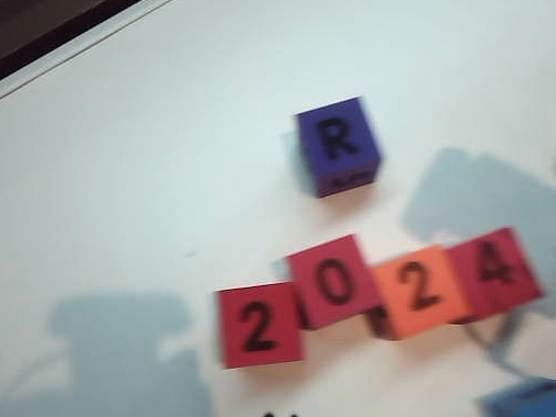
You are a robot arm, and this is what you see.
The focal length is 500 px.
> How wide should I open the fingers to get around the red block at pixel (259, 315)? In centimeters, please.
5.0
> What gripper opening do I need for the purple block at pixel (339, 148)? In centimeters, please.
5.1
> How about the orange block at pixel (422, 294), does it exceed 3 cm across?
Yes
